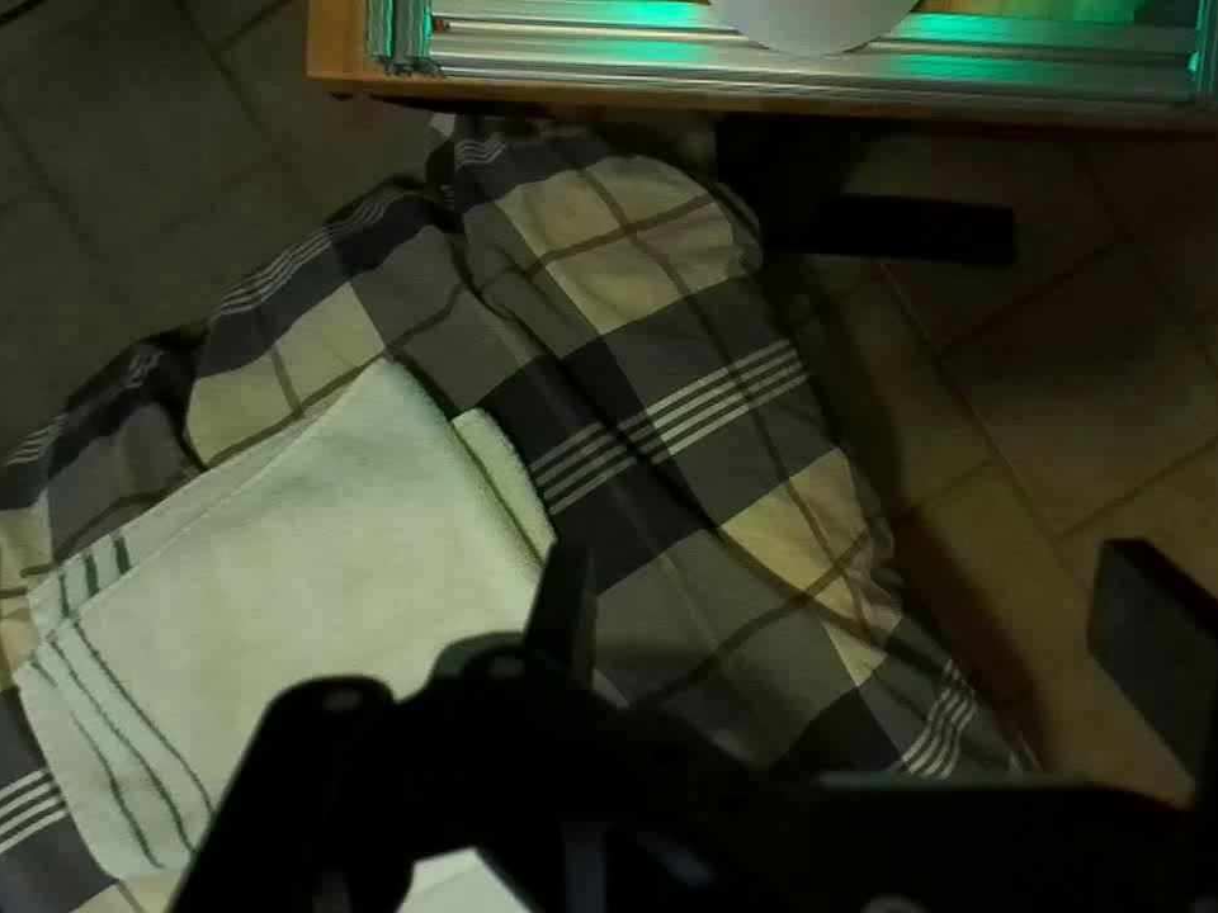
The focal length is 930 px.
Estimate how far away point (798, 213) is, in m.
1.346
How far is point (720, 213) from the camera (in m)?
0.797
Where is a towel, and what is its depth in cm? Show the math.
Position in the image: (343, 553)
Endpoints: (49, 767), (507, 443)
Size in pixels = √((507 − 49)² + (767 − 443)²) = 561 px
True size ≈ 39.0 cm
Distance from the camera = focal length × true size / size in pixels = 930 × 39.0 / 561 = 64.7 cm
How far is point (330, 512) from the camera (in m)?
0.614
